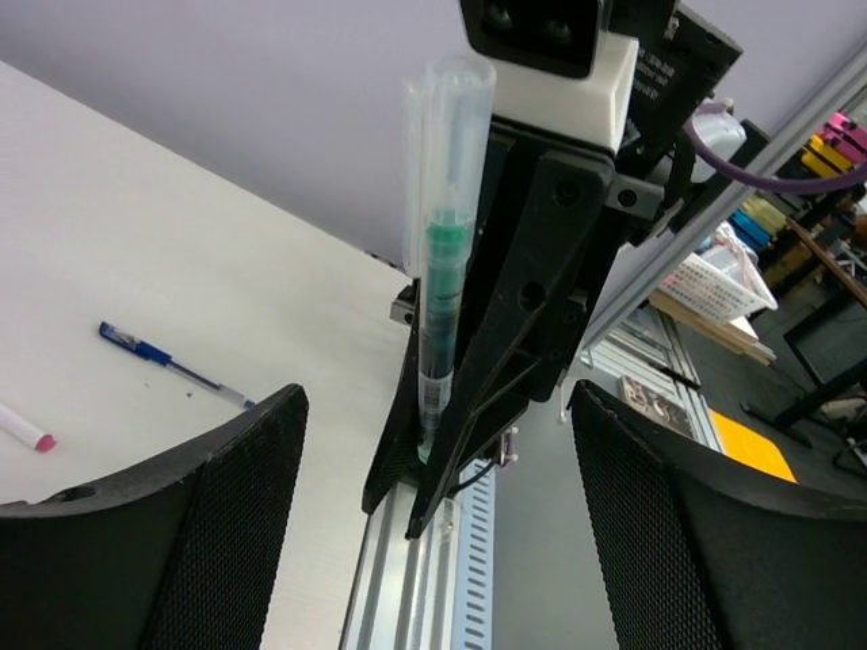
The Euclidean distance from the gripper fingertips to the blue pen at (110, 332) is 42 centimetres.
